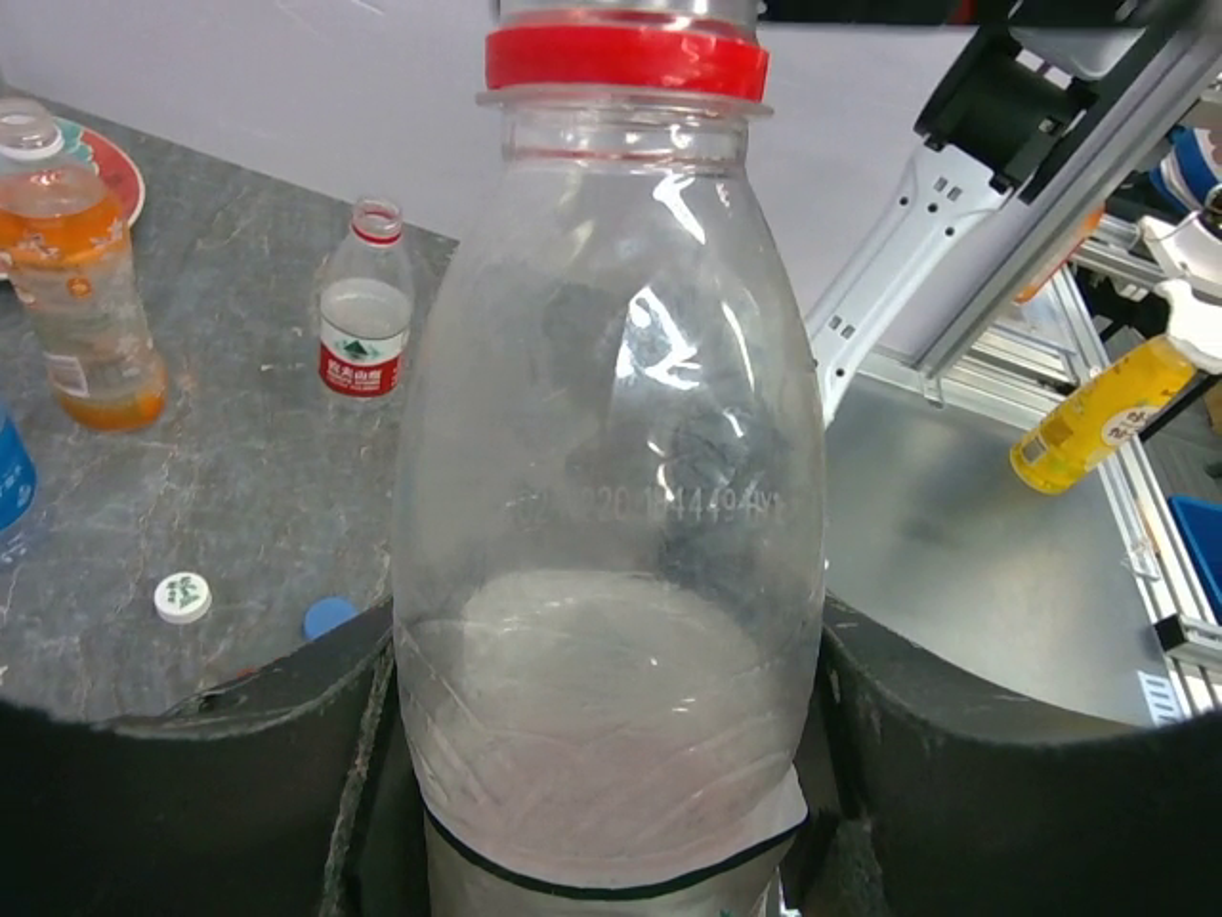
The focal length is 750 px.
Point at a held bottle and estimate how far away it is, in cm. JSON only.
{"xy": [611, 535], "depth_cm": 7.7}
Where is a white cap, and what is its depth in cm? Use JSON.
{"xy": [182, 597], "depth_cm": 45.0}
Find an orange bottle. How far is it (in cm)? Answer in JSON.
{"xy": [77, 287], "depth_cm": 41.1}
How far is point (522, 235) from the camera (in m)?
0.08
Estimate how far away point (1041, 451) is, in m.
0.75
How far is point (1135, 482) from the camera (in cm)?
83.6
